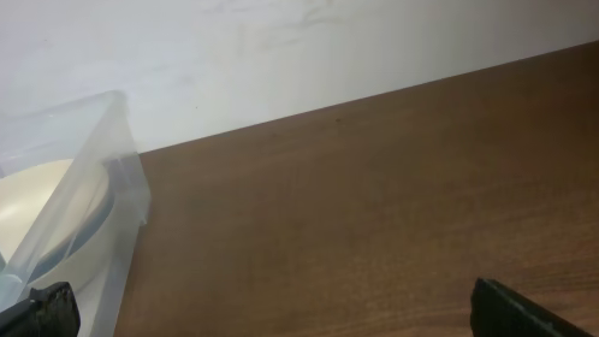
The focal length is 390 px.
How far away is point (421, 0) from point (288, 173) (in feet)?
1.085

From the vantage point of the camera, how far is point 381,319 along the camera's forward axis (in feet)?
0.943

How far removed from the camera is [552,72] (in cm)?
58.2

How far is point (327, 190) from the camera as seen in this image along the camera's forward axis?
43.5 cm

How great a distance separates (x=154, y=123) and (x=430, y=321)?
0.490 metres

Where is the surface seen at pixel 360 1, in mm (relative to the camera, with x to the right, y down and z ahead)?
(86, -240, 565)

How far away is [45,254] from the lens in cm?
22.2

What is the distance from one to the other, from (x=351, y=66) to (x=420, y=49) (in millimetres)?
108

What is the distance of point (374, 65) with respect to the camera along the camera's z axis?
2.020 feet

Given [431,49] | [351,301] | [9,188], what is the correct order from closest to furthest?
1. [351,301]
2. [9,188]
3. [431,49]

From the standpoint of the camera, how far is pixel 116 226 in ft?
1.210

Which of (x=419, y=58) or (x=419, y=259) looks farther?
(x=419, y=58)

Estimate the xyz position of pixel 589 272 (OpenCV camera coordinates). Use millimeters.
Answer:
(203, 73, 292)

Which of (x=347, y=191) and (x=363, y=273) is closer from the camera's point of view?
(x=363, y=273)

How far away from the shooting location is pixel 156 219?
45.0cm

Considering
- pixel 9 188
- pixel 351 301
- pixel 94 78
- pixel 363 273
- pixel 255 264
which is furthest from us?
pixel 94 78

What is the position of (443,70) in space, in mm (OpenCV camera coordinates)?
(227, -156, 638)

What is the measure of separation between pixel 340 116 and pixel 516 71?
272 millimetres

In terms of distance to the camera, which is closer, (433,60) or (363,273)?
(363,273)

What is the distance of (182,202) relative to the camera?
1.547ft

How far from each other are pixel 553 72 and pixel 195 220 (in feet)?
1.759

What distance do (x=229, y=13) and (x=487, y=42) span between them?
0.401 meters

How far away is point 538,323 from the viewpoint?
7.7cm
